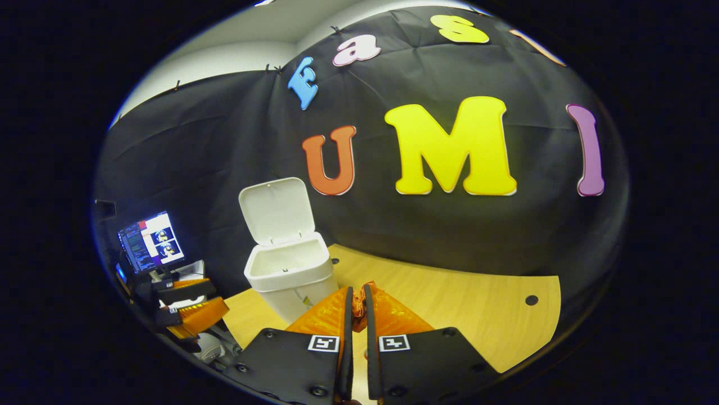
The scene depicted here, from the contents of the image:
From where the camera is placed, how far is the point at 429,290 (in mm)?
517

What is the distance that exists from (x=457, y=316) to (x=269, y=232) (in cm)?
62.5

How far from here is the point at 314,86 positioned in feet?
1.89

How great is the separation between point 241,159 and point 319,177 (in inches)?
20.66

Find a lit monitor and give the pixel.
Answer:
(151, 242)

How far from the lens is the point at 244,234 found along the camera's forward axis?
101.3cm

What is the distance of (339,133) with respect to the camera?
59.7cm

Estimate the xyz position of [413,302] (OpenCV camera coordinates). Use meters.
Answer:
(0.171, 0.336, 0.481)

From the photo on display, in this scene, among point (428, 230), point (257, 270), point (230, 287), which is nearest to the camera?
point (257, 270)

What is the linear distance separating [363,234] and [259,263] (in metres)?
0.43

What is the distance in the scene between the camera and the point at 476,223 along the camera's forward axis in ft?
1.42

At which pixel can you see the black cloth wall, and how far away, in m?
[449,235], 0.506 m

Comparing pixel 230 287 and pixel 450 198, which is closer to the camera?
pixel 450 198

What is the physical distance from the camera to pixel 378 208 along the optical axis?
62.6cm

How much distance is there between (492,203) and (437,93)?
37.1 cm

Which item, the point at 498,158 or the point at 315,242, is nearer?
the point at 498,158

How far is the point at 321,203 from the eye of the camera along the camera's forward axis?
0.78 meters

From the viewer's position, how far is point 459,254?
0.52m

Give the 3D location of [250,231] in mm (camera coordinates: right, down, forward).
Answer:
(-322, 76, 459)
